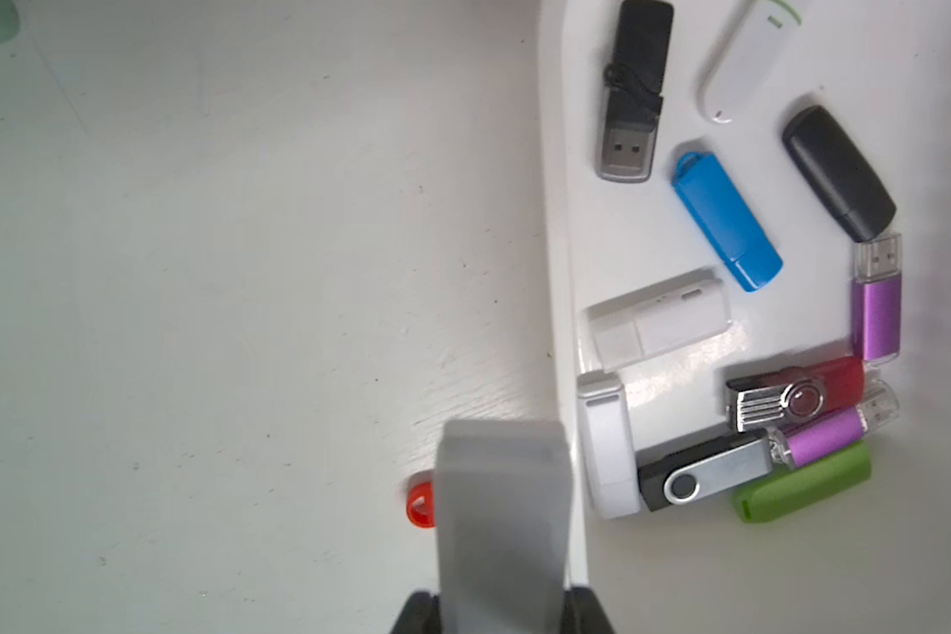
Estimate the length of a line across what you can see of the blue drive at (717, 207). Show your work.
Actual size ~ 5.5 cm
Opposite edges: (684, 156), (766, 283)
Size in the image = sqrt((766 - 684)**2 + (283 - 156)**2) = 151 px
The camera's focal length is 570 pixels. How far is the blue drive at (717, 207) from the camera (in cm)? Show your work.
Depth = focal length * actual size / size in the image = 570 * 5.5 / 151 = 20.8 cm
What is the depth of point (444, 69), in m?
0.19
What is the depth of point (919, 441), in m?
0.24
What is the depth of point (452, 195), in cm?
20.4
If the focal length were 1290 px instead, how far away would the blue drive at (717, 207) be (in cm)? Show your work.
Depth = focal length * actual size / size in the image = 1290 * 5.5 / 151 = 47.0 cm
